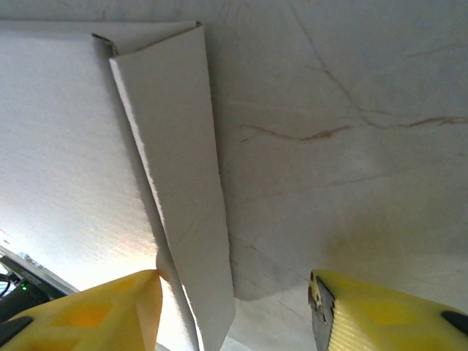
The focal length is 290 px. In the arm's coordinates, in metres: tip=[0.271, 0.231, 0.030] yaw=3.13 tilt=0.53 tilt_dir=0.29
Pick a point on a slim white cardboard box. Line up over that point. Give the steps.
Slim white cardboard box: at (111, 194)
Where the gripper would land: (261, 243)
Offset right in the image ≈ -0.034 m
Offset up in the image ≈ 0.033 m
Image right, in the arm's axes = (cos(yaw), sin(yaw)) = (cos(3.13), sin(3.13)) = (-1.000, 0.012)
Image up, in the arm's axes = (-sin(yaw), cos(yaw)) = (-0.012, -1.000)
Move = offset right · image right + offset up · image up = -0.034 · (-1.000, 0.012) + 0.033 · (-0.012, -1.000) = (0.034, -0.033) m
New position = tip + move = (0.271, 0.231) + (0.034, -0.033) = (0.305, 0.198) m
Distance to move = √(0.034² + (-0.033)²) = 0.047 m
Lined up before the move (within 0.02 m)? 0.047 ≥ 0.02, so no
